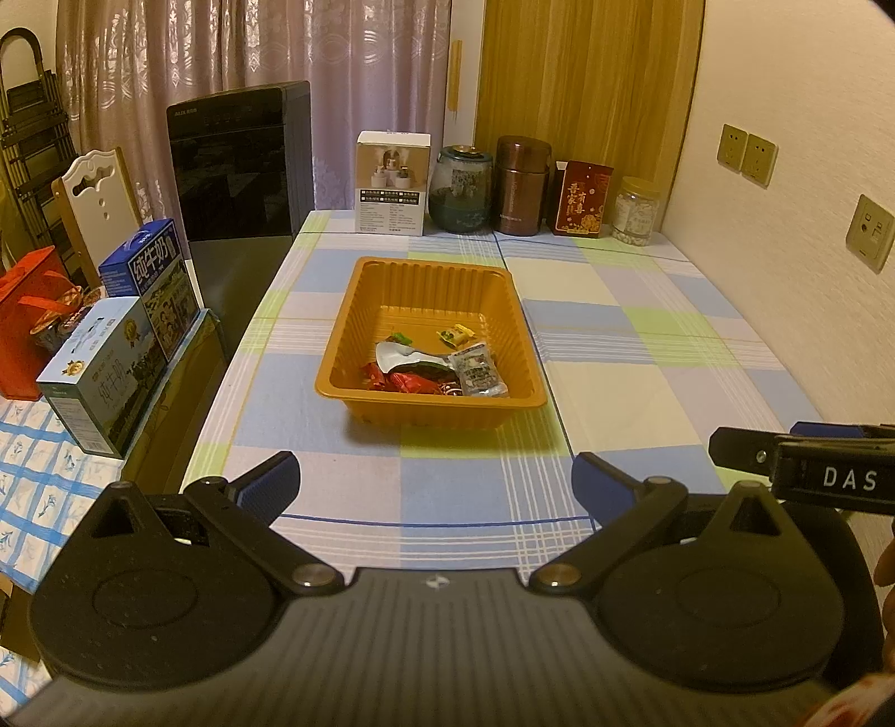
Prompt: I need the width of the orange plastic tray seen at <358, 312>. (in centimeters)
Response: Best guess: 21.7 cm.

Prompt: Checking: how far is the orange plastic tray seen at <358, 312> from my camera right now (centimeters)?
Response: Around 50.1 cm.

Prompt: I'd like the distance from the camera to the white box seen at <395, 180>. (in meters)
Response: Around 0.716 m.

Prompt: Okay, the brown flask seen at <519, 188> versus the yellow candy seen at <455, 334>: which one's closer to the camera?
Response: The yellow candy sits closer.

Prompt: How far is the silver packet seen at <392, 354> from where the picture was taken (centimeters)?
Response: Roughly 46.0 cm from the viewpoint.

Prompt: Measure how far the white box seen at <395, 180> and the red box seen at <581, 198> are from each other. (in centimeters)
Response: My estimate is 38.2 cm.

